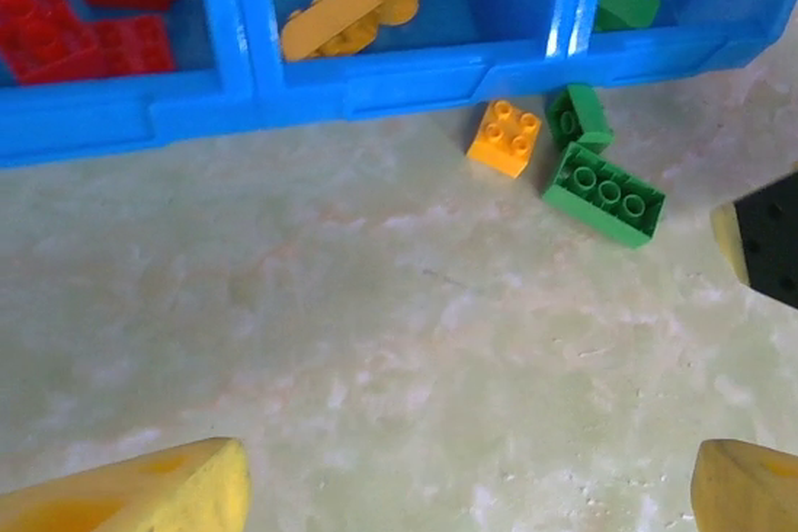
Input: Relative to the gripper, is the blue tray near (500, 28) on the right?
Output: Yes
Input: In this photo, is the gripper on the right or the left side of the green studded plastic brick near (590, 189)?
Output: left
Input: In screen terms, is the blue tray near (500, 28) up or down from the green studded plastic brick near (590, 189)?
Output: up
